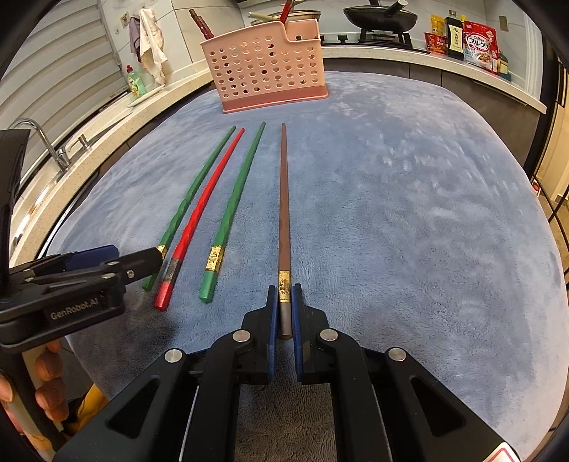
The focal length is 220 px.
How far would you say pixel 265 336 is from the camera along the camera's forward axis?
0.256 ft

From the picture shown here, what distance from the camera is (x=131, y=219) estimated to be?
203 millimetres

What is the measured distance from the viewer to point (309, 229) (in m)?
0.151

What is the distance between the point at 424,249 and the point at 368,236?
0.130 feet

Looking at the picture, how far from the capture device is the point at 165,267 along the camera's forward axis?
6.05 inches

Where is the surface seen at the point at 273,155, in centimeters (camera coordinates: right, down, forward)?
(-1.3, -8.5, 21.4)

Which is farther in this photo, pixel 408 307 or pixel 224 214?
pixel 224 214

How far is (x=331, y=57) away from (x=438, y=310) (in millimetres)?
775

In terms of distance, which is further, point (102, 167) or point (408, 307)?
point (102, 167)

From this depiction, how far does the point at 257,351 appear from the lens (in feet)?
0.230

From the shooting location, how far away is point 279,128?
25.3cm

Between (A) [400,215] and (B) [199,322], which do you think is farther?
(A) [400,215]

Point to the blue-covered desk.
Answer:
(409, 213)

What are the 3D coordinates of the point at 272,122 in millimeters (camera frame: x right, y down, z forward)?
(-19, -158, 270)

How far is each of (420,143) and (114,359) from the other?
350 mm

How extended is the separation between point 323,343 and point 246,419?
0.068m

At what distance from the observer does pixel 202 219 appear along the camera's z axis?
0.578 ft

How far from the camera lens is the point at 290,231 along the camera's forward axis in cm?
15.3
